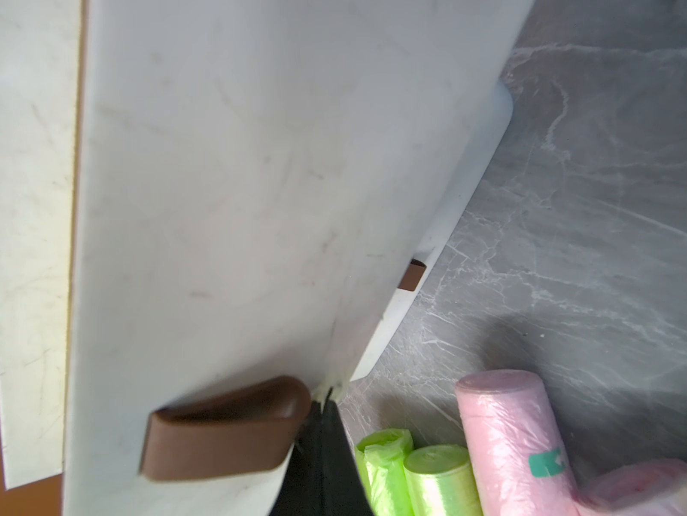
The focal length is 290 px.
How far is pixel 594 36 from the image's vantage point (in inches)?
7.12

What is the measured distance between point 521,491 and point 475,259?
0.423 ft

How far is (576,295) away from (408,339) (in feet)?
0.40

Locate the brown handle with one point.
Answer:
(224, 429)

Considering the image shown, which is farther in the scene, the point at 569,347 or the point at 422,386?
the point at 422,386

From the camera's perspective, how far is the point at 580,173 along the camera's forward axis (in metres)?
0.18

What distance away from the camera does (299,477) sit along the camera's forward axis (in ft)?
0.21

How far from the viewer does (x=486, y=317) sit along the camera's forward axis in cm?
21.7

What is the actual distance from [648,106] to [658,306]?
97mm

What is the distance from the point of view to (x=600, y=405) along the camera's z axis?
0.17 m

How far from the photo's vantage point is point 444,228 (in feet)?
0.76

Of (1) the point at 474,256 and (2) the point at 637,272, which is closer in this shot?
(2) the point at 637,272

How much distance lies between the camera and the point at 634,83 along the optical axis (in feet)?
0.55

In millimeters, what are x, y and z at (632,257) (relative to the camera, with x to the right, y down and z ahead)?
(153, 0, 166)

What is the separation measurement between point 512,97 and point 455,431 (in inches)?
9.11

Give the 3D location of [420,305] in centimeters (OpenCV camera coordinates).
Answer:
(6.5, 3.7, 25.5)

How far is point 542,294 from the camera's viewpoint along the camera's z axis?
0.636 feet

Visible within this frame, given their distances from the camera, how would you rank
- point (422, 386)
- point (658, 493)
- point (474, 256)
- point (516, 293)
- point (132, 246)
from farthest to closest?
1. point (422, 386)
2. point (474, 256)
3. point (516, 293)
4. point (658, 493)
5. point (132, 246)
